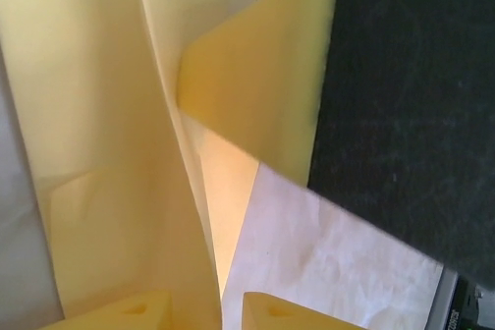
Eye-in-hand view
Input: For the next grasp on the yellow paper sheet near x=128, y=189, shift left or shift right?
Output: left
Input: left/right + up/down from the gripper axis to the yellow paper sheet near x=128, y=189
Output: 2.0 cm left, 2.5 cm up
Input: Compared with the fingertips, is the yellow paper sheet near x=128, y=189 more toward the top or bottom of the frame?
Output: top
